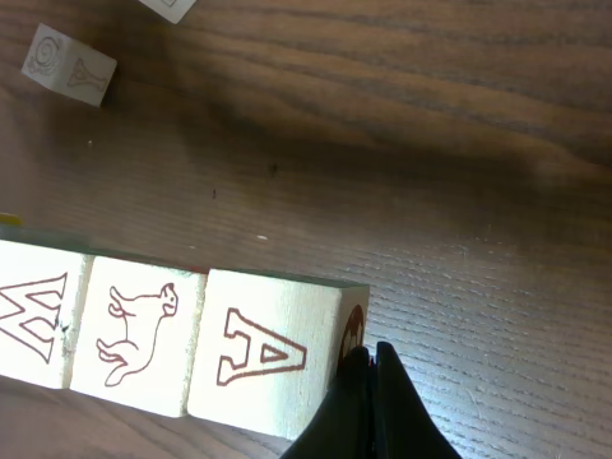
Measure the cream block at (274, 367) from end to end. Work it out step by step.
Actual span ≈ 3.0 cm
Edges: (264, 432), (290, 276)
Span in pixels = √((290 − 264)² + (432 − 276)²) = 158 px
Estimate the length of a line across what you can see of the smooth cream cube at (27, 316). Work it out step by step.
Actual span ≈ 3.0 cm
Edges: (16, 377), (40, 247)
Span in pixels = √((40 − 16)² + (377 − 247)²) = 132 px
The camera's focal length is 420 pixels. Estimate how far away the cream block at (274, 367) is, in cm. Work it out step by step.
Distance from the camera = focal length × actual span / span in pixels = 420 × 3.0 / 158 = 8.0 cm
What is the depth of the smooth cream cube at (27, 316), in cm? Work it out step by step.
Distance from the camera = focal length × actual span / span in pixels = 420 × 3.0 / 132 = 9.5 cm
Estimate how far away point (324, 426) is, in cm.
6.0
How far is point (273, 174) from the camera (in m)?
0.21
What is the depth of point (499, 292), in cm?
16.8
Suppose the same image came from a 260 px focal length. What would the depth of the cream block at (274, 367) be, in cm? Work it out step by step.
Distance from the camera = focal length × actual span / span in pixels = 260 × 3.0 / 158 = 4.9 cm
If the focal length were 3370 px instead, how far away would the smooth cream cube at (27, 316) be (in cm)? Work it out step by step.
Distance from the camera = focal length × actual span / span in pixels = 3370 × 3.0 / 132 = 76.6 cm
